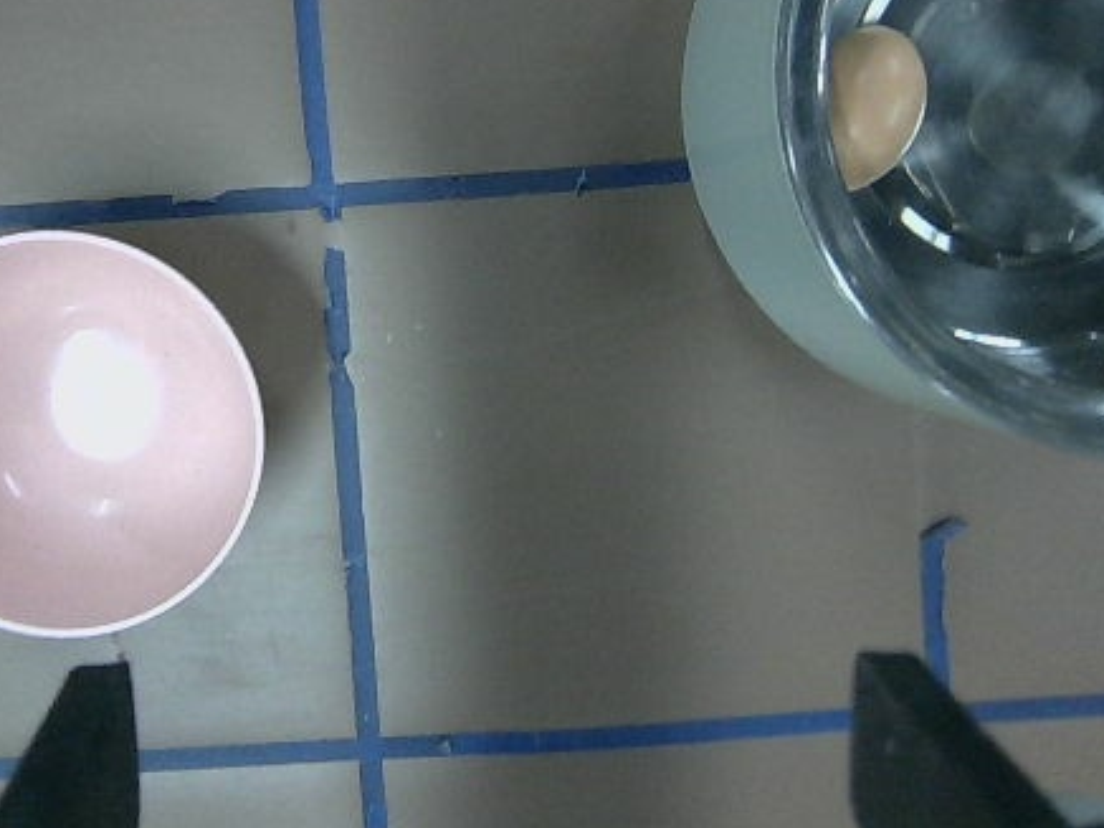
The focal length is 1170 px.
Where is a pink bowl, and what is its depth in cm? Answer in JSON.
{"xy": [59, 419], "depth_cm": 49.2}
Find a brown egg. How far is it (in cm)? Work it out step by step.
Location: (879, 77)
Edge pixels: (878, 26), (878, 175)
Size in pixels = 175 - 26 = 149 px
Real size: about 5.5 cm
Distance = focal length * real size / size in pixels = 1170 * 5.5 / 149 = 43.2 cm
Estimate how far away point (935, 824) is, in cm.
12.3
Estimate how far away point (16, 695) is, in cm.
52.6
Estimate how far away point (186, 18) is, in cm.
49.0
